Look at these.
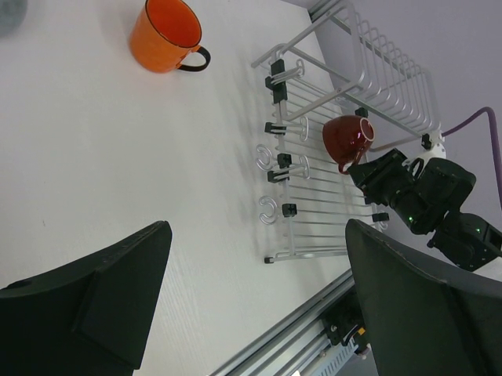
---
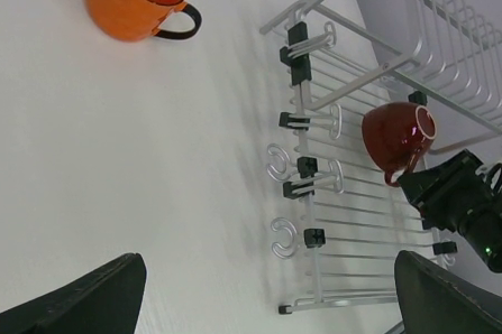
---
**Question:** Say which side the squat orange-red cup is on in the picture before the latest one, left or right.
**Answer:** left

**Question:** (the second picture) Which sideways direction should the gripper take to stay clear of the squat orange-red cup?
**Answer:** right

